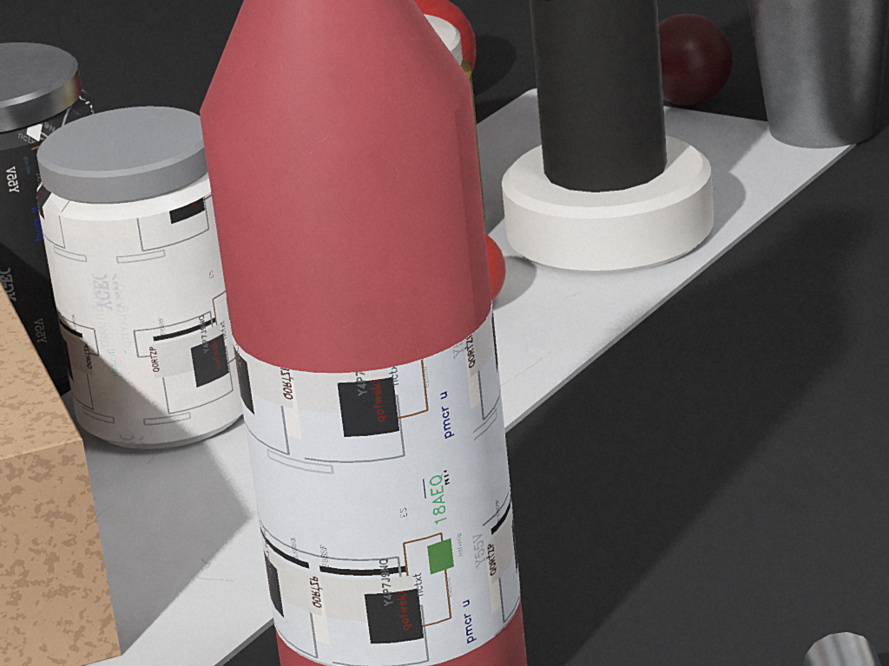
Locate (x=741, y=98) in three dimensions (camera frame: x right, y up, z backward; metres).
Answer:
(0.163, 0.129, -1.434)

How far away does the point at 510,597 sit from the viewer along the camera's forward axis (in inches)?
35.85

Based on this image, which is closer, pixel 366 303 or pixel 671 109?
pixel 366 303

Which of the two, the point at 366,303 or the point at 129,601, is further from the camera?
the point at 129,601

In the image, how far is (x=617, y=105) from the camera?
122.4 centimetres

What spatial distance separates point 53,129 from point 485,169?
29.8 centimetres

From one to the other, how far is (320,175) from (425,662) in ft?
0.60

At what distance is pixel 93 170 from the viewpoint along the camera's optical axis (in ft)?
3.52

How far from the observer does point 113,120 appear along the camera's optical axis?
3.677 feet

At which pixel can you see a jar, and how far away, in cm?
[138, 277], 108.6 cm

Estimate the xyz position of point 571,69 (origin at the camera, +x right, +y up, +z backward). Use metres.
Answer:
(0.059, 0.123, -1.219)

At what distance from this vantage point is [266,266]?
832 mm

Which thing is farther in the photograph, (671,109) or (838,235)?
(671,109)

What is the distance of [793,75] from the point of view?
133.6 cm

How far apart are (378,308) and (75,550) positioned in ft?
0.63

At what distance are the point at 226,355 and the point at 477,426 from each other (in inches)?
10.76

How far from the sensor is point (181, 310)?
3.602 ft

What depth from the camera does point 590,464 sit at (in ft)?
3.56
